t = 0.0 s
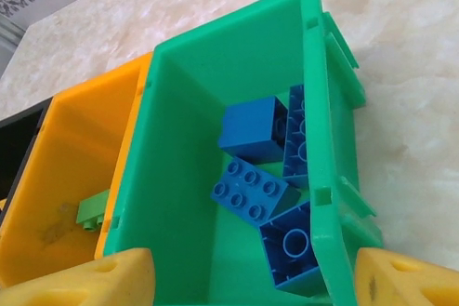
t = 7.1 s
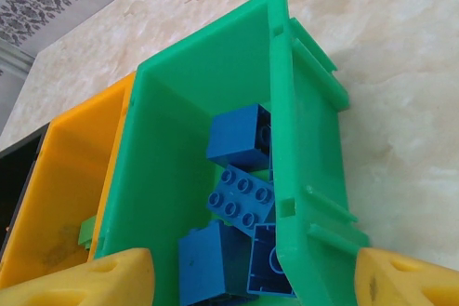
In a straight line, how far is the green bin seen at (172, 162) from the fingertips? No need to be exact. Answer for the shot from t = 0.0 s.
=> The straight-line distance between the gripper tips and the green bin seen at (172, 162) is 14 centimeters.
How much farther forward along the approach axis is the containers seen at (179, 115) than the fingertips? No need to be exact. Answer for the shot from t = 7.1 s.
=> The gripper's remaining advance to be level with the containers seen at (179, 115) is 17 centimeters.
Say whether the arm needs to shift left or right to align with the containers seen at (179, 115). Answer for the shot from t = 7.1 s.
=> The containers seen at (179, 115) are positioned to the gripper's left.
